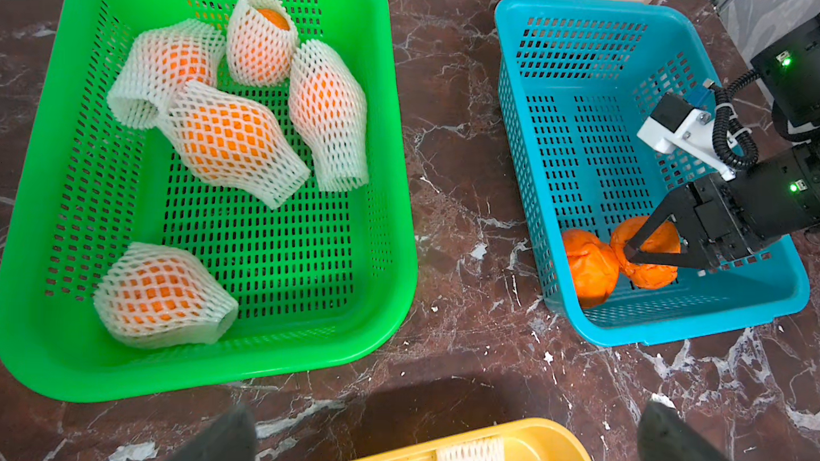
How far forward of the tool tip is the bare orange at pixel 646,253, along the tool axis?
1) 161 mm 2) 243 mm 3) 107 mm
=> 2) 243 mm
How far forward of the tool tip is the yellow tray at pixel 567,459, along the tool axis?
1) 134 mm 2) 212 mm
=> 1) 134 mm
How far forward of the tool tip is the green basket at pixel 196,376, along the tool axis?
1) 52 mm 2) 108 mm 3) 224 mm
=> 2) 108 mm
Does the green basket at pixel 196,376 appear on the left or right relative to the tool tip?
1) left 2) right
=> 1) left
Relative to the gripper's current aim, how far over and up or down is the yellow tray at pixel 567,459?
1) right: 103 mm; up: 231 mm 2) right: 103 mm; down: 231 mm 3) left: 103 mm; up: 231 mm 4) left: 103 mm; down: 231 mm
=> 2) right: 103 mm; down: 231 mm
